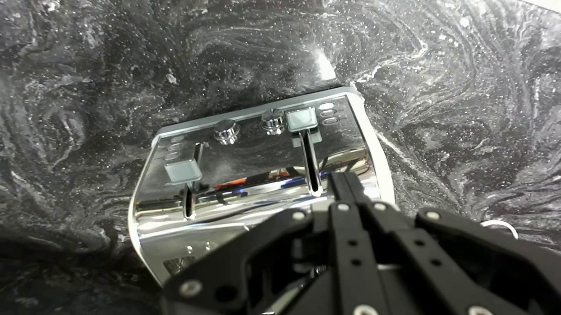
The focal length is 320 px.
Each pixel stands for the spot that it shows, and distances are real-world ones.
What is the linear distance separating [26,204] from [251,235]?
0.545 meters

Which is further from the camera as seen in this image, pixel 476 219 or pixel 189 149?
pixel 476 219

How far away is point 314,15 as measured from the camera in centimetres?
35.7

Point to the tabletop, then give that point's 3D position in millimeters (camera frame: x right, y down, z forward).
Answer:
(245,47), at (-44, -128, 372)

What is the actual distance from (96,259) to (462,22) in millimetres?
666

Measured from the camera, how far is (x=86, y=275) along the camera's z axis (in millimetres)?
576

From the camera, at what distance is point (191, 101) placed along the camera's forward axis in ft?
1.328

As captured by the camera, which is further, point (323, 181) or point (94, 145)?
point (94, 145)

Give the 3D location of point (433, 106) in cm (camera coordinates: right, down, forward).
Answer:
(20.3, -7.0, 43.5)

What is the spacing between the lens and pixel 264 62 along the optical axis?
38.4 cm

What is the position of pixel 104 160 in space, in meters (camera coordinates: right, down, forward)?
(-0.249, 0.003, 0.450)

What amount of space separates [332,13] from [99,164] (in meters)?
0.369

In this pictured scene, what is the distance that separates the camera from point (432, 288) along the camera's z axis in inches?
3.11

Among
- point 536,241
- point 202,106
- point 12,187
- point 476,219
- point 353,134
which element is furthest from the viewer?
point 536,241

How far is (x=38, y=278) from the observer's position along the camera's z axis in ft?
1.818

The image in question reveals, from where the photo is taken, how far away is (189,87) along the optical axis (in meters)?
0.395

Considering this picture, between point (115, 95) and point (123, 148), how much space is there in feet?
0.264

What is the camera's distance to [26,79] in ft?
1.246
